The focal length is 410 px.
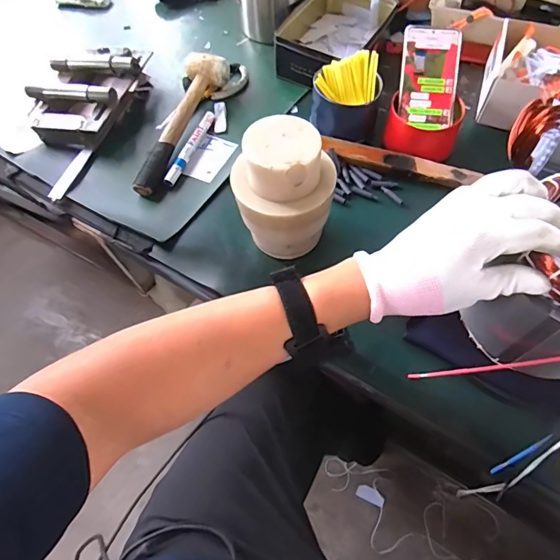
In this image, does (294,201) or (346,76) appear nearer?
(294,201)

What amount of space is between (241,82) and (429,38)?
302 millimetres

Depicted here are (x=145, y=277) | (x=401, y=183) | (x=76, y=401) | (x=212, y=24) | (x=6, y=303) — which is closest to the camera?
(x=76, y=401)

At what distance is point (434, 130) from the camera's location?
55.6 centimetres

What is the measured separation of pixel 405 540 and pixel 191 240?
0.923m

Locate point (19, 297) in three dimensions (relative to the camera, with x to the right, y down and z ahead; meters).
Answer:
(-0.822, 0.052, 1.367)

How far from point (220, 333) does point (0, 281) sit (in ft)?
4.356

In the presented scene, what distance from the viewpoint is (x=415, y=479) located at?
1068 mm

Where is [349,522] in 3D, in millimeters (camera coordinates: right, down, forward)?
(174, 598, 1032)

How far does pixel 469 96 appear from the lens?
26.11 inches

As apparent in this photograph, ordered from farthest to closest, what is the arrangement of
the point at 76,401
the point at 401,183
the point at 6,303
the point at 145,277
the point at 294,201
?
1. the point at 6,303
2. the point at 145,277
3. the point at 401,183
4. the point at 294,201
5. the point at 76,401

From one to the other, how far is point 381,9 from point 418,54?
0.239m

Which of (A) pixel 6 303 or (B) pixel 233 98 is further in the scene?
(A) pixel 6 303

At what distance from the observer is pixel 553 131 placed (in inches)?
18.38

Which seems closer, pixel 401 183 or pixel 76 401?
pixel 76 401

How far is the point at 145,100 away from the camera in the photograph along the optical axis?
27.09 inches

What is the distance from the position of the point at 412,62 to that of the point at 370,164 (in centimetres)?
15.6

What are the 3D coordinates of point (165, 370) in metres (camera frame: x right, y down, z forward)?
(-0.080, 0.063, 0.299)

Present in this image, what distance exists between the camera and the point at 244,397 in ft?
1.947

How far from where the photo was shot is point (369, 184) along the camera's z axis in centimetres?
56.7

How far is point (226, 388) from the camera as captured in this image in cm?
32.9

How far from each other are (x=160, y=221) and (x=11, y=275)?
3.462 feet

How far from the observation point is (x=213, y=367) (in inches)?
12.30
